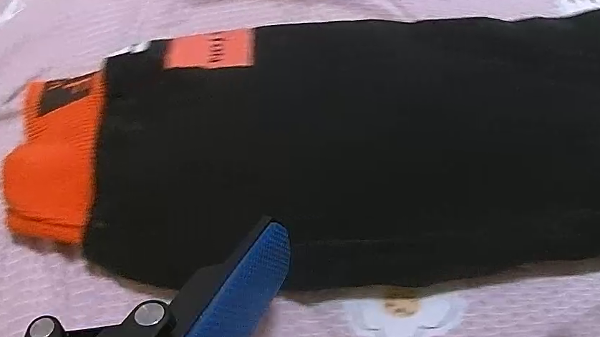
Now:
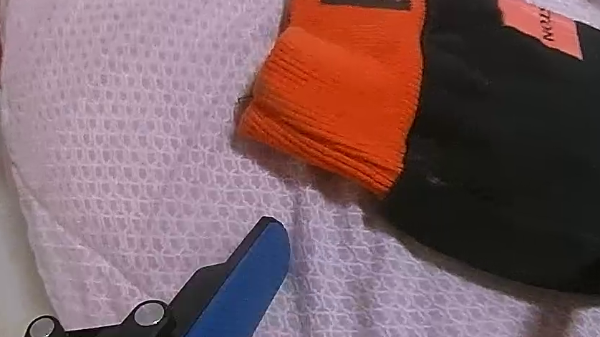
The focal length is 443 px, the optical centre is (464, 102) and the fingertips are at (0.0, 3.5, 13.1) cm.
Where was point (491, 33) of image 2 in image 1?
[158, 81]
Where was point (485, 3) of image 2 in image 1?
[153, 56]
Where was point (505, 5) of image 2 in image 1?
[174, 49]
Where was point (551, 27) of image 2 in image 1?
[222, 47]
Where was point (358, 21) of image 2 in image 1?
[60, 119]
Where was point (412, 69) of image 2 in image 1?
[90, 142]
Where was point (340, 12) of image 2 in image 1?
[50, 117]
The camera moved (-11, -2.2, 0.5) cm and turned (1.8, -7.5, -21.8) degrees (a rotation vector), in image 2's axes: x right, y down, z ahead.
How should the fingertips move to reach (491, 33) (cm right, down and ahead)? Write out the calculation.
Same point in image 1: (158, 81)
Lens distortion: too large to triangulate
Depth ≈ 16.7 cm
Right of the camera = (x - centre x) * depth / focal length = (491 - 464) * 16.7 / 443 = 1.0 cm
Down from the camera = (y - centre y) * depth / focal length = (33 - 102) * 16.7 / 443 = -2.6 cm
From the fingertips = (right, down, depth) - fingertips = (1.0, -2.6, 16.7) - (0.0, 3.5, 13.1) = (1.0, -6.1, 3.6) cm
Would the fingertips close on that exact spot? no
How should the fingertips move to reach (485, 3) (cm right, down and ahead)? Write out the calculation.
Same point in image 1: (153, 56)
Lens distortion: too large to triangulate
Depth ≈ 17.5 cm
Right of the camera = (x - centre x) * depth / focal length = (485 - 464) * 17.5 / 443 = 0.8 cm
Down from the camera = (y - centre y) * depth / focal length = (3 - 102) * 17.5 / 443 = -3.9 cm
From the fingertips = (right, down, depth) - fingertips = (0.8, -3.9, 17.5) - (0.0, 3.5, 13.1) = (0.8, -7.4, 4.4) cm
Would the fingertips close on that exact spot? no
